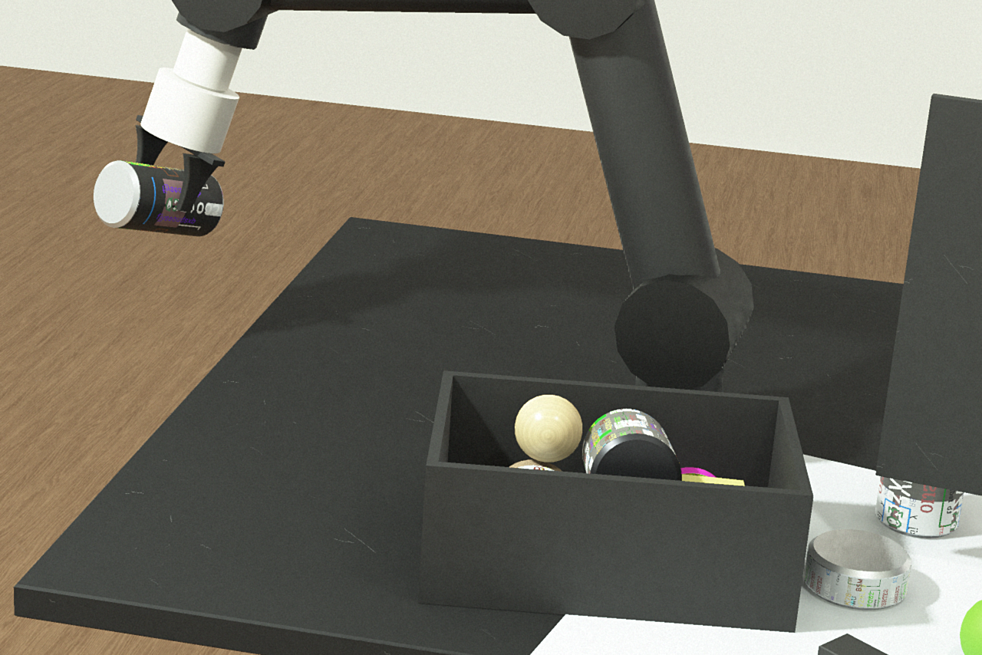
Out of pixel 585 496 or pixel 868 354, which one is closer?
pixel 585 496

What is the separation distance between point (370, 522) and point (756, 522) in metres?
0.353

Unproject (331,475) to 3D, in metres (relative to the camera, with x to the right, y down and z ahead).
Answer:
(-0.145, 0.134, 1.768)

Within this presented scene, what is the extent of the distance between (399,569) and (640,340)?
33.6cm

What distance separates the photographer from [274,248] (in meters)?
4.866

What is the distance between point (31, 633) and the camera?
3035mm

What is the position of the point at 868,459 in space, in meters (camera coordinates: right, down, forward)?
(0.363, 0.127, 1.881)

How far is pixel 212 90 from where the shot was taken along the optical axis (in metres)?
1.914

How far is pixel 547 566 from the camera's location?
153.7 cm

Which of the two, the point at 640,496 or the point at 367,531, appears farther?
the point at 367,531

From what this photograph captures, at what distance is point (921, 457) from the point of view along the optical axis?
5.332 feet

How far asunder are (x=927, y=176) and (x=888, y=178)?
4.412 metres

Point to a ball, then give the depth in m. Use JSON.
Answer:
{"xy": [548, 428], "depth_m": 1.611}

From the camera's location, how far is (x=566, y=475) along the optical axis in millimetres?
1511

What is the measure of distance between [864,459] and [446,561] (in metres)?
0.524

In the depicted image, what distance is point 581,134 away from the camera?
6115mm

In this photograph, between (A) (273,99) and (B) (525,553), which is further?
(A) (273,99)

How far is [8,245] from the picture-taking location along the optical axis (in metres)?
4.755
